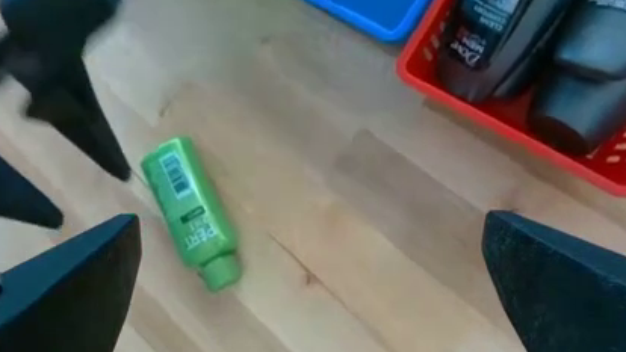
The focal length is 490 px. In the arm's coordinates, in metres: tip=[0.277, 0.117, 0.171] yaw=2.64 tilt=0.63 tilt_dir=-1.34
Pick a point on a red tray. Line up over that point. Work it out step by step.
Red tray: pixel (623, 165)
Spot straight below the gripper: (440, 218)
Offset right in the picture ≈ 0.082 m
Offset up in the picture ≈ 0.025 m
Picture right, in the arm's axes = (cos(yaw), sin(yaw)) = (cos(2.64), sin(2.64)) = (-0.877, 0.481)
Picture up, in the arm's axes = (-sin(yaw), cos(yaw)) = (-0.481, -0.877)
Move = offset right × picture right + offset up × picture up = 0.082 × (-0.877, 0.481) + 0.025 × (-0.481, -0.877) = (-0.084, 0.018) m
Goal = tip + move = (0.277, 0.117) + (-0.084, 0.018) = (0.193, 0.135) m
Distance to move = √((-0.084)² + 0.018²) = 0.086 m
Lined up to begin with (within 0.02 m)? 0.086 ≥ 0.02, so no
